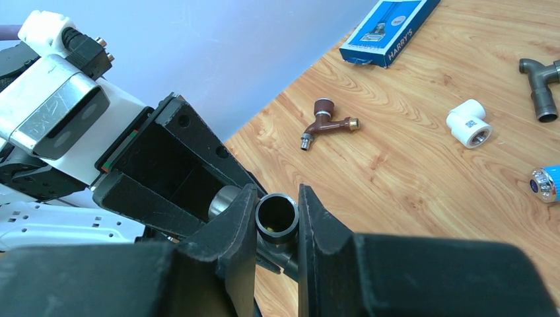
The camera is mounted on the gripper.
If only the left half of the picture were kept, would the white elbow fitting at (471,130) be cropped out?
=> yes
Which half of the photo should I crop off to keep the white elbow fitting, right or left?
=> left
If the gripper is at the image centre, which way, left or right, must it move in the image to reach the dark faucet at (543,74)?
=> right
